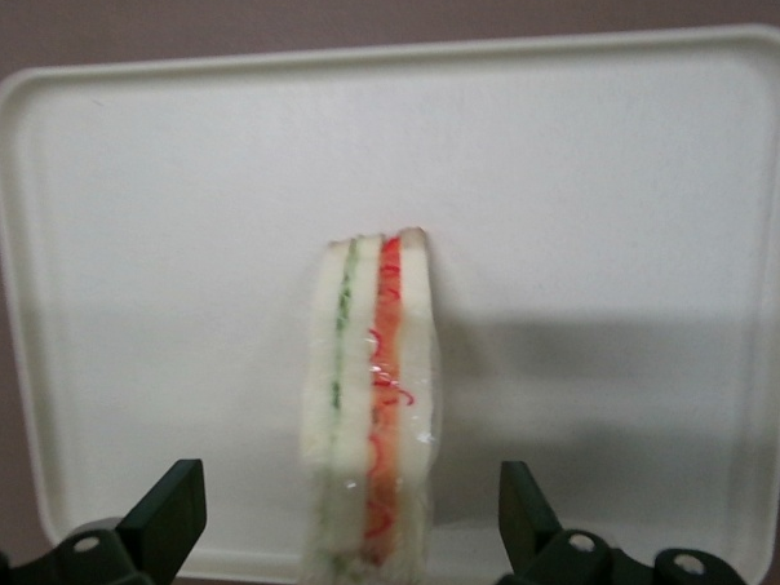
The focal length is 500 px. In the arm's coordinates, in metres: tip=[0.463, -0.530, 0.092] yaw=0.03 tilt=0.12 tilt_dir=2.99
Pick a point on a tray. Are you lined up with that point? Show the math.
Tray: pixel (597, 185)
Going straight down, the gripper lands at: (364, 448)
Gap right in the image ~ 0.096 m
Gap up in the image ~ 0.096 m
Image right, in the arm's axes = (cos(yaw), sin(yaw)) = (cos(0.03), sin(0.03)) = (1.000, 0.030)
Image up, in the arm's axes = (-sin(yaw), cos(yaw)) = (-0.030, 1.000)
Move = gap right * image right + gap up * image up = 0.096 * (1.000, 0.030) + 0.096 * (-0.030, 1.000) = (0.093, 0.099) m
New position = tip + move = (0.463, -0.530) + (0.093, 0.099) = (0.556, -0.431) m
Distance to move = sqrt(0.093**2 + 0.099**2) = 0.136 m
Lined up (within 0.02 m)? 0.136 >= 0.02, so no
